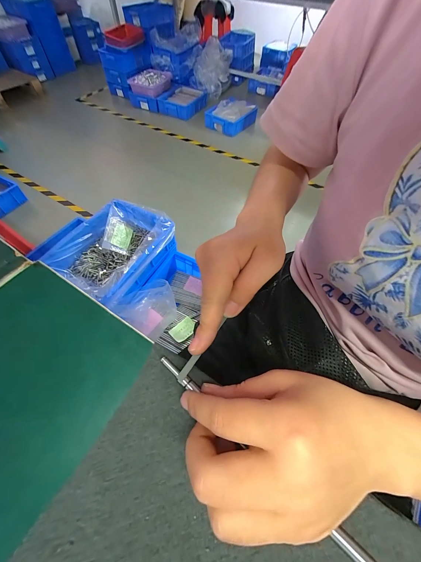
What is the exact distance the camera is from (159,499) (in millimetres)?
133

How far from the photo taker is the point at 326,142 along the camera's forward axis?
0.214 m

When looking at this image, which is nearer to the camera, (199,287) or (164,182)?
(199,287)

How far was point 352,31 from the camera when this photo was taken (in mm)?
154

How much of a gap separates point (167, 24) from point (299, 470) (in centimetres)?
246.4

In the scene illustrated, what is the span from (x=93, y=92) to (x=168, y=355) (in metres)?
2.406

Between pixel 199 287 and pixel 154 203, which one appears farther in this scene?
pixel 154 203

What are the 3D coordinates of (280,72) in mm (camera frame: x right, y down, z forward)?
(621, -1853, 1965)

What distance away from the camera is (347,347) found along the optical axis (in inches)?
10.17

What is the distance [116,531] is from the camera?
0.126 metres

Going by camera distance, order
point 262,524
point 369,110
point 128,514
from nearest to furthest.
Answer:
point 262,524
point 128,514
point 369,110

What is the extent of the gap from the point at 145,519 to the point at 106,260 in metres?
0.803

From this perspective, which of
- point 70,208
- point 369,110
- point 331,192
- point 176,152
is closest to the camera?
point 369,110

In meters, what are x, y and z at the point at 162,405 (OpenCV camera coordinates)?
(-0.034, 0.089, 0.158)

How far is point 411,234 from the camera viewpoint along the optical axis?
0.533 ft

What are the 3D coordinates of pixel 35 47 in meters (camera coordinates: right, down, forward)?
(-1.203, -1.605, 1.516)

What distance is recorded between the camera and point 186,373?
16.2cm

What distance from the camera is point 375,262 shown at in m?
0.183

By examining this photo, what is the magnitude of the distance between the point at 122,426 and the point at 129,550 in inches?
2.30

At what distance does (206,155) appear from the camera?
1.578 meters

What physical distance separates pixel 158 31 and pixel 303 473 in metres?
2.391

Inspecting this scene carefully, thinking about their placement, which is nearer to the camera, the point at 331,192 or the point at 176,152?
the point at 331,192
